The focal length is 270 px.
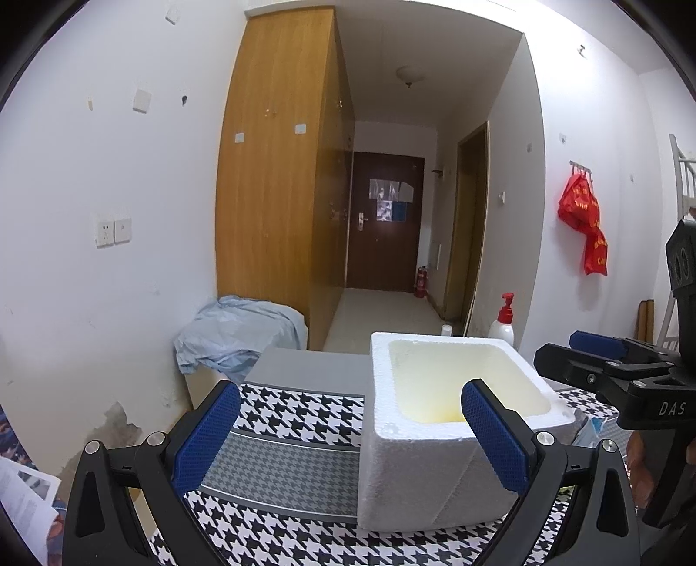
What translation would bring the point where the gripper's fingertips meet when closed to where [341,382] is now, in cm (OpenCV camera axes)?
(-1.5, 11.5, 36.3)

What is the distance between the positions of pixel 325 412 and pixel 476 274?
6.961 ft

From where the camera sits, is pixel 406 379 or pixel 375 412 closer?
pixel 375 412

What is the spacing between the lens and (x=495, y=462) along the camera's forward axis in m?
0.072

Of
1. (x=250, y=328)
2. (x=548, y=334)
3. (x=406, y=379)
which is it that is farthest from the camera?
(x=548, y=334)

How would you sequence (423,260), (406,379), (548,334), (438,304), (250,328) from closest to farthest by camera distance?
(406,379) → (250,328) → (548,334) → (438,304) → (423,260)

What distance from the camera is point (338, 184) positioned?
7.618 ft

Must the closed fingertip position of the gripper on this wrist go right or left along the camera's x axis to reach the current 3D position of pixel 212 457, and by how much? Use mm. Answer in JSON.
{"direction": "left", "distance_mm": 50}

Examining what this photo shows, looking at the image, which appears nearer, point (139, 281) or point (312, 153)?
point (139, 281)

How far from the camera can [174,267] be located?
1060 millimetres

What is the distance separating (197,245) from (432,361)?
1348 mm

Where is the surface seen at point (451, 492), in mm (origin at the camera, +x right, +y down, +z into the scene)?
(86, 160, 173)

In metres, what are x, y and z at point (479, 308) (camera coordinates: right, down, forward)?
(1.068, 0.040, 2.028)

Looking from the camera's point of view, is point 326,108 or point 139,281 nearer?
point 139,281

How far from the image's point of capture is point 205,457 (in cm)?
7.2

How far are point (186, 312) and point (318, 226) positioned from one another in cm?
90.2

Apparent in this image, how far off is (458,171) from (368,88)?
1.373 meters

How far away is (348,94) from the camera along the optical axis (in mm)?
2218

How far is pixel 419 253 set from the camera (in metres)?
3.863

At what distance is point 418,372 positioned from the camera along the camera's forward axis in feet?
1.034

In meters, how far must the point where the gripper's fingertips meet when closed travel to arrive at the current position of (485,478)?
0.162

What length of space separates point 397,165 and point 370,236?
1.151 meters

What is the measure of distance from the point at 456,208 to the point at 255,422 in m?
2.831

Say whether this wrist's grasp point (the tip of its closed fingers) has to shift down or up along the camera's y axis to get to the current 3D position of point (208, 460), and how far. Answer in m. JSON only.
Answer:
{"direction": "down", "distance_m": 0.020}

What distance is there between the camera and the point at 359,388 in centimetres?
47.7

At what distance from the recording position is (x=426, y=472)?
163 millimetres

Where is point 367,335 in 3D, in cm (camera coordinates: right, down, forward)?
(16.7, 30.1, 249.0)
